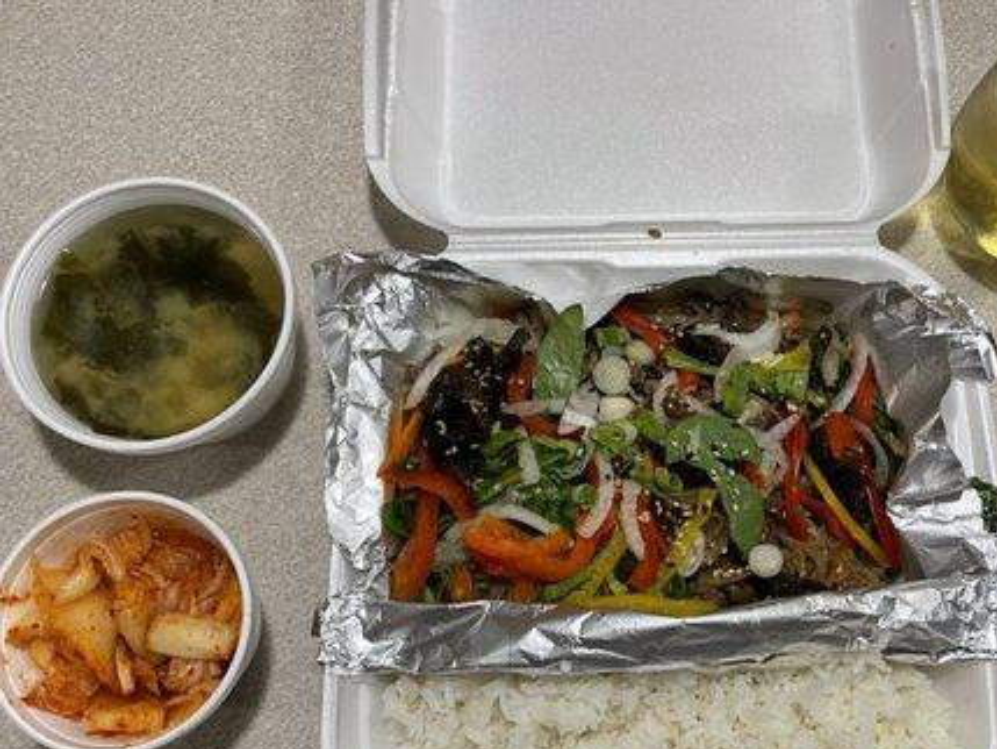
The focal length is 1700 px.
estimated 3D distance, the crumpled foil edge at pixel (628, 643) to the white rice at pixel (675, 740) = 0.044 m
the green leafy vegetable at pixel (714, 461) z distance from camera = 0.545 m
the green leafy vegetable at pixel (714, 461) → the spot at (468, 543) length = 0.083 m
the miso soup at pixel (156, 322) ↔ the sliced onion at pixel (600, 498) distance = 0.158 m
